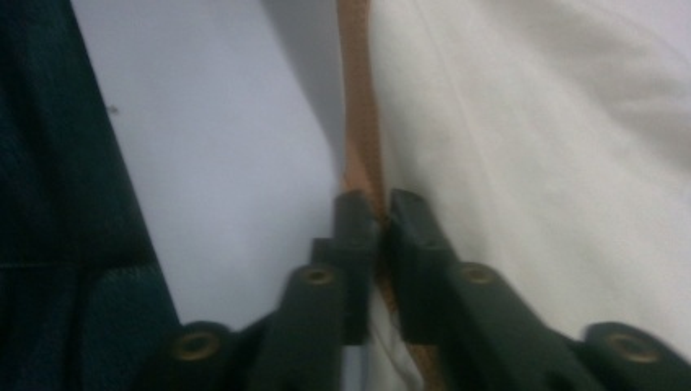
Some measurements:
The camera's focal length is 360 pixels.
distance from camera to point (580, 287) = 12.6 centimeters
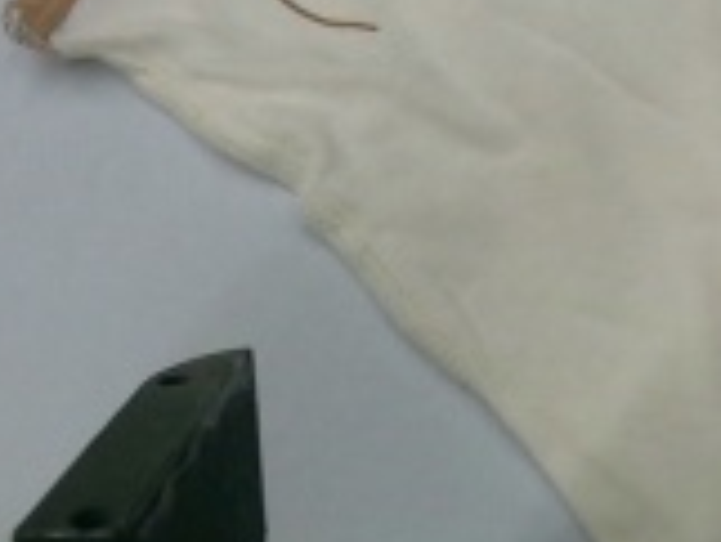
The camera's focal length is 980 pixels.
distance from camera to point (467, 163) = 18.1 centimeters
